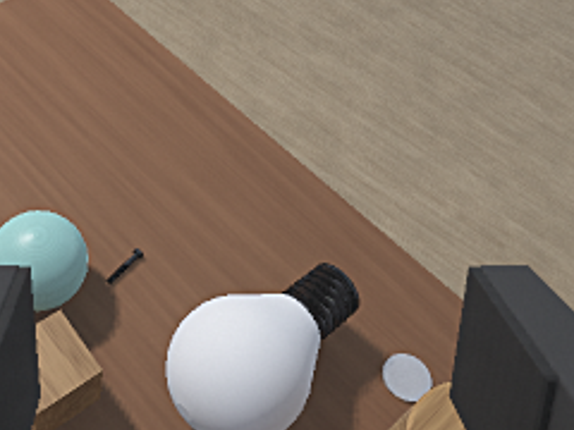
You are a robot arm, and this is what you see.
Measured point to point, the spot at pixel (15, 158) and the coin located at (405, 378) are 0.213 m apart.
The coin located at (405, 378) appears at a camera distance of 0.353 m.
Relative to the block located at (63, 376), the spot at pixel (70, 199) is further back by 0.078 m.
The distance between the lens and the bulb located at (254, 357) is 0.282 m.
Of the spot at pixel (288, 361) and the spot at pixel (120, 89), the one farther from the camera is the spot at pixel (120, 89).
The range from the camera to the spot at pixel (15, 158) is 0.370 m.
